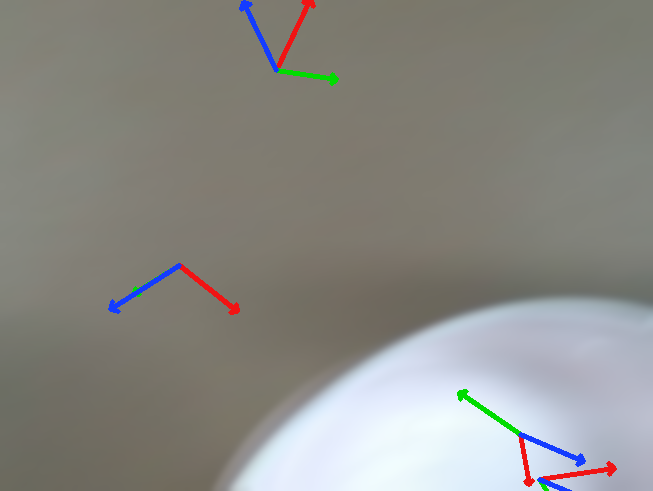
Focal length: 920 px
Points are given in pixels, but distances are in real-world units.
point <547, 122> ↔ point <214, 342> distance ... 15.6 centimetres
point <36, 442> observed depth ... 34.4 centimetres
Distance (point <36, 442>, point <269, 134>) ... 15.0 centimetres
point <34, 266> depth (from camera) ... 34.5 centimetres
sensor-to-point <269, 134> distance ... 35.8 centimetres
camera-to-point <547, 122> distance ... 37.2 centimetres
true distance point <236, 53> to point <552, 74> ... 12.3 centimetres
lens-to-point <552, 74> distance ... 37.2 centimetres
